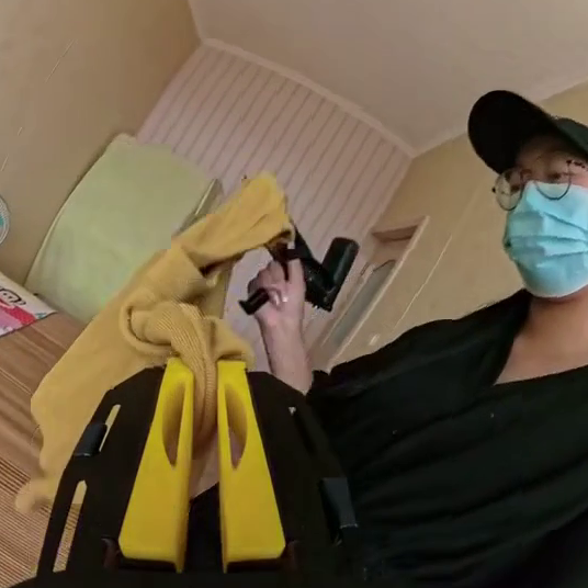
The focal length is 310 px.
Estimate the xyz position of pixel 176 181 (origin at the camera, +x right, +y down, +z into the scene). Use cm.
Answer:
(-78.4, -83.1, 204.7)

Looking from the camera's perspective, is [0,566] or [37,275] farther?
[37,275]

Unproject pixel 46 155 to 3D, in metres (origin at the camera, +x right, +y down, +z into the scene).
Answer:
(-1.354, -0.925, 1.362)

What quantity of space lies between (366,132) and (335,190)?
0.73m

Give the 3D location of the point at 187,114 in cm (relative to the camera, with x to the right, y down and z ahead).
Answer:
(-79.6, -157.4, 235.3)

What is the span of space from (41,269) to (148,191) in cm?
95.1

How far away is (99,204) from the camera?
1.85 metres

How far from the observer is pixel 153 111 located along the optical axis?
7.477ft

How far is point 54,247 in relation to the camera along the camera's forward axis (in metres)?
1.73

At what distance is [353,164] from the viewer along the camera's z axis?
2.71 m

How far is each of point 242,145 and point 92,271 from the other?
61.86 inches

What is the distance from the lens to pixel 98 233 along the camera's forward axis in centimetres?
183.1

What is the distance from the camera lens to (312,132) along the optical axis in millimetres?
2626

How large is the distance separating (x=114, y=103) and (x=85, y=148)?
1.314 ft

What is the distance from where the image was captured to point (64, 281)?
5.709 feet

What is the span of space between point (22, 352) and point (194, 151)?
83.48 inches

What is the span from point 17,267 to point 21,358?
1265mm

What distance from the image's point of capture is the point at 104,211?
73.25 inches

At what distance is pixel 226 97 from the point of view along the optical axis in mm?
2446
